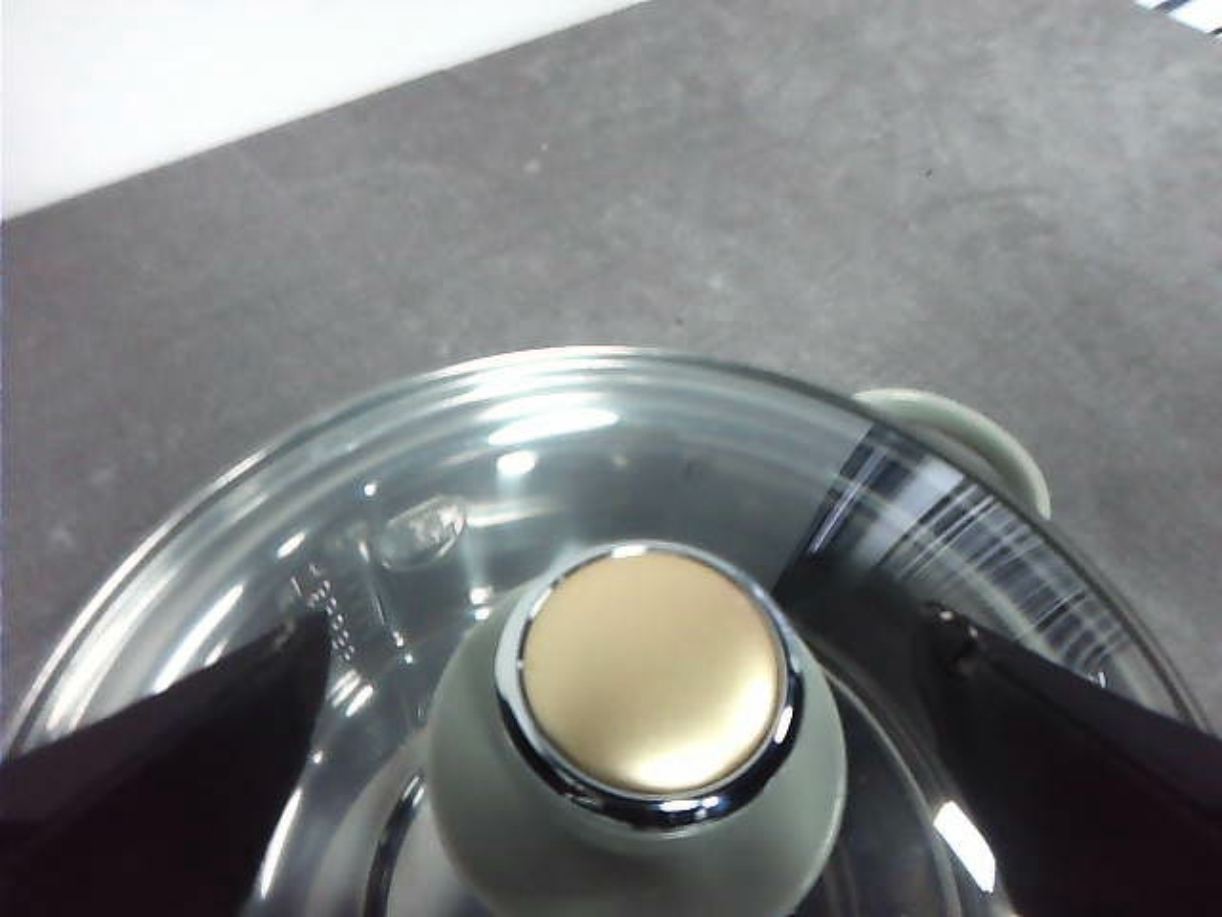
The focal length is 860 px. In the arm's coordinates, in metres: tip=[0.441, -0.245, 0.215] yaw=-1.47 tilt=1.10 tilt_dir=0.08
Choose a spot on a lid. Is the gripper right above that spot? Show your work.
Lid: pixel (409, 514)
Going straight down, the gripper lands at: (623, 648)
Offset right in the picture: about -0.056 m
Offset up in the picture: about 0.077 m
Picture right, in the arm's axes = (cos(yaw), sin(yaw)) = (cos(-1.47), sin(-1.47)) = (0.101, -0.995)
Picture up, in the arm's axes = (-sin(yaw), cos(yaw)) = (0.995, 0.101)
Move = offset right * picture right + offset up * picture up = -0.056 * (0.101, -0.995) + 0.077 * (0.995, 0.101) = (0.071, 0.063) m
Target = tip + move = (0.441, -0.245) + (0.071, 0.063) = (0.512, -0.182) m
Distance to move = sqrt(0.071^2 + 0.063^2) = 0.095 m
Lined up (within 0.02 m)? 0.095 >= 0.02, so no
